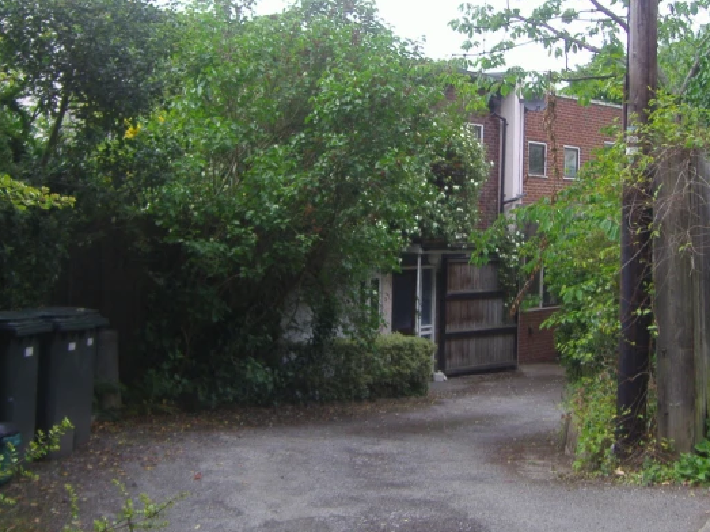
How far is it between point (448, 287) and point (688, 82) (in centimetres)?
915

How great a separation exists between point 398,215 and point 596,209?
387cm

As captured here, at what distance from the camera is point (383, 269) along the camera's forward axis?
13.9 m

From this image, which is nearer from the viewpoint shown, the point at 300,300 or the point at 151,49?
the point at 151,49

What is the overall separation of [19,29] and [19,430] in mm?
3851

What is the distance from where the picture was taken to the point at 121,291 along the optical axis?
12.1 metres

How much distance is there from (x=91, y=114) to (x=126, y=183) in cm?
89

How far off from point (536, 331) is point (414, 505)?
15.7 m

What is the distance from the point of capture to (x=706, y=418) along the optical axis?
7815 mm

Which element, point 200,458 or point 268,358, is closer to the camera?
point 200,458

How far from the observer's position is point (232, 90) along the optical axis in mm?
11921

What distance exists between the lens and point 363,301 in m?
14.0

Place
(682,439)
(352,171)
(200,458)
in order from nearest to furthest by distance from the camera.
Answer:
(682,439) → (200,458) → (352,171)

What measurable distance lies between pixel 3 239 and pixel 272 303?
430 cm

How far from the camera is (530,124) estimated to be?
21335 millimetres

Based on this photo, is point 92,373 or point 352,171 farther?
point 352,171

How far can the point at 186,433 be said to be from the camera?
10439 mm

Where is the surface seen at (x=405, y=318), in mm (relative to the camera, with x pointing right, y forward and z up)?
(982, 19340, -1019)

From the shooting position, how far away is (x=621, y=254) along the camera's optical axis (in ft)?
26.4

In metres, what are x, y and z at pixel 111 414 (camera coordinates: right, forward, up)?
(-2.67, 11.01, -1.63)

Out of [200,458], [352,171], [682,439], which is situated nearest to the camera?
[682,439]

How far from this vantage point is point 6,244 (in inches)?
363

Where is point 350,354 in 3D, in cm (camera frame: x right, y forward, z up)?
(-6, 1428, -128)
